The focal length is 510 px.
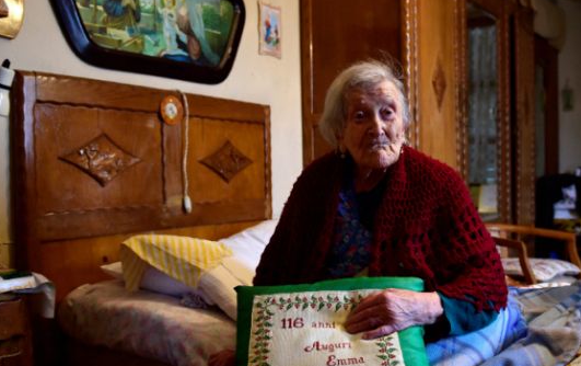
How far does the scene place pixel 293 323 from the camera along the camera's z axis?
1.09 meters

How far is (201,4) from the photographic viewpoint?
2439 mm

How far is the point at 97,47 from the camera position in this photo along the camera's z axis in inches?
80.7

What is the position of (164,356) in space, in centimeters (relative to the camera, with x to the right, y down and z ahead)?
(-37, 51, 152)

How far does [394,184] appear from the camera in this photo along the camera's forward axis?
1413mm

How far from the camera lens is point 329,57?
2908 mm

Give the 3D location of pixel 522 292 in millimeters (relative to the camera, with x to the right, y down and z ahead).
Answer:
(840, 394, 1784)

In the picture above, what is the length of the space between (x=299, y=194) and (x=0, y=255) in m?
1.08

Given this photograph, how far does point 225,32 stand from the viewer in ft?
8.41

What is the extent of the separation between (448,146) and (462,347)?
2117mm

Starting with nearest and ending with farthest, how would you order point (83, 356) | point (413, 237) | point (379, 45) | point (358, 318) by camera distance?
point (358, 318), point (413, 237), point (83, 356), point (379, 45)

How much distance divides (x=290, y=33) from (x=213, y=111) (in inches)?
31.8

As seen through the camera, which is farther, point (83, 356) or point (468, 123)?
point (468, 123)

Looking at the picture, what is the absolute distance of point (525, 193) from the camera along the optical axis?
13.6ft

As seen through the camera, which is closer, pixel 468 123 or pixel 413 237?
pixel 413 237

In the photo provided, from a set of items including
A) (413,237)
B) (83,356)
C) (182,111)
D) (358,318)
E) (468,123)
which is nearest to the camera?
(358,318)

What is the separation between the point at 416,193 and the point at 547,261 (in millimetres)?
1965

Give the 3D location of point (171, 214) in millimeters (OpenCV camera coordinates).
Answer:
(-522, 137, 2277)

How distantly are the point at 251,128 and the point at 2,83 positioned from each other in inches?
46.7

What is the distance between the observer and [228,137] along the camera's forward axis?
2.53 meters

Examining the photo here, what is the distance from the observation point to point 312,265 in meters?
1.42

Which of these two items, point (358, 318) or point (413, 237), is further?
point (413, 237)

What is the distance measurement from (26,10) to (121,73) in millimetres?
404
